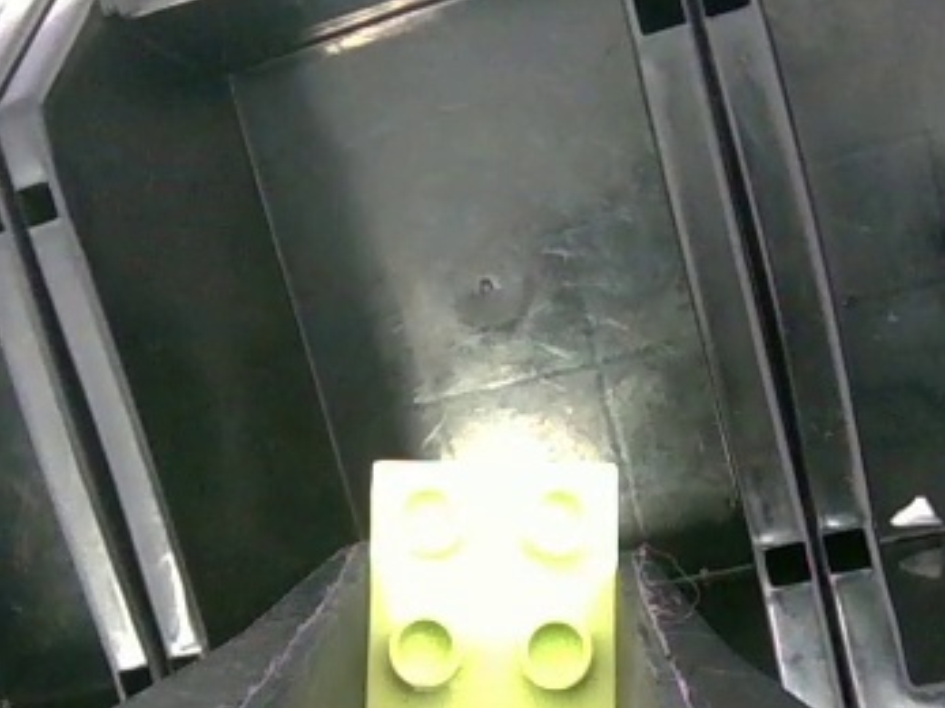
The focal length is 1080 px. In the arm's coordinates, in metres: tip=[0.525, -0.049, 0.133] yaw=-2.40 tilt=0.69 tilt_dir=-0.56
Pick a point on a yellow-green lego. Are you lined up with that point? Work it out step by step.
Yellow-green lego: at (491, 644)
Spot straight below the gripper: (495, 579)
Gap right in the image: about 0.003 m
Gap up in the image: about -0.004 m
Image right, in the arm's axes = (cos(yaw), sin(yaw)) = (cos(-2.40), sin(-2.40)) = (-0.737, -0.675)
Image up, in the arm's axes = (-sin(yaw), cos(yaw)) = (0.675, -0.737)
Move = gap right * image right + gap up * image up = 0.003 * (-0.737, -0.675) + (-0.004) * (0.675, -0.737) = (-0.005, 0.001) m
New position = tip + move = (0.525, -0.049) + (-0.005, 0.001) = (0.520, -0.048) m
Length of the move = sqrt((-0.005)^2 + 0.001^2) = 0.005 m
Lined up (within 0.02 m)? 0.005 < 0.02, so yes
